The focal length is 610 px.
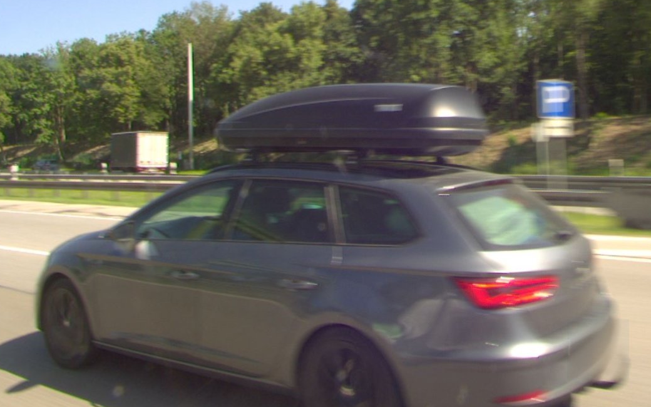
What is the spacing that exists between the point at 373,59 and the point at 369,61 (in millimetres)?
1989

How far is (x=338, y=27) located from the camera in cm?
5260

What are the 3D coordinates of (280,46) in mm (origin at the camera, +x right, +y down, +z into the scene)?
(-3404, -11628, 48022)

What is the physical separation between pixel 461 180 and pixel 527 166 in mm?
403

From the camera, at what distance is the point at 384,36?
5170 centimetres

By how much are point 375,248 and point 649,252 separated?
7.44 metres

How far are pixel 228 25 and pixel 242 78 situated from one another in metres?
25.5

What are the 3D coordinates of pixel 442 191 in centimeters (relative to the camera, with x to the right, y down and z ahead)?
(58, -5, 300)

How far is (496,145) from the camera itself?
2.93 m

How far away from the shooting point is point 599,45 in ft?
173

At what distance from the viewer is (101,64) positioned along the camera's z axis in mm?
76815

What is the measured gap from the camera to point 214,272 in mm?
3754

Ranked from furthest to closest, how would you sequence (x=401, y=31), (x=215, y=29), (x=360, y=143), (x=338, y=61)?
(x=215, y=29) > (x=338, y=61) > (x=401, y=31) > (x=360, y=143)

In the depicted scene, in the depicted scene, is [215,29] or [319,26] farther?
[215,29]

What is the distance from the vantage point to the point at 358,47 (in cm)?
4926

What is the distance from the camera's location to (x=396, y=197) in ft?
9.88

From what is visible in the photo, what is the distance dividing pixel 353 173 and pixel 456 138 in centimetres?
64

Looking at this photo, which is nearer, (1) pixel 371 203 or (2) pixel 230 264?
(1) pixel 371 203

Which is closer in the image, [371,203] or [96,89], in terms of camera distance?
[371,203]

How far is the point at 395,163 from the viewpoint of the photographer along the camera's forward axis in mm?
3574

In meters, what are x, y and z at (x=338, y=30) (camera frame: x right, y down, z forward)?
(1.16, -14.29, 52.76)

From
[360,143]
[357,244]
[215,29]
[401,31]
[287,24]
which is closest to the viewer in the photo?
[357,244]

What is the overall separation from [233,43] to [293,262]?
62.4 m
